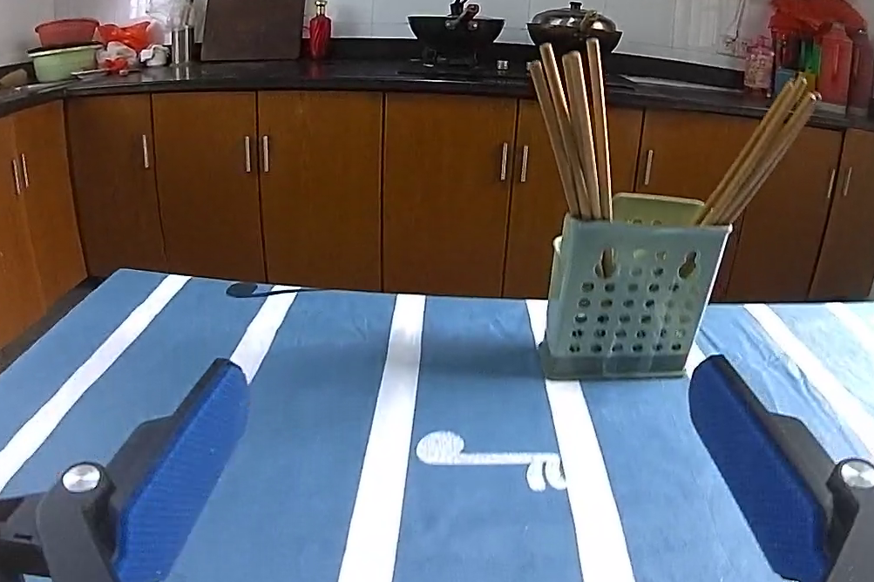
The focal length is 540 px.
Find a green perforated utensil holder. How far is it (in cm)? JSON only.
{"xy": [630, 318], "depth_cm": 40.6}
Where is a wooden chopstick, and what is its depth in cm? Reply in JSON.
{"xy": [538, 74], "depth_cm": 31.4}
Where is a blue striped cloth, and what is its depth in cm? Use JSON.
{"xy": [441, 558], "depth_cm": 25.1}
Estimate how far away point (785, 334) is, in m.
0.499
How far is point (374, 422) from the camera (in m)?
0.357
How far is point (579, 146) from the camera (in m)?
0.333
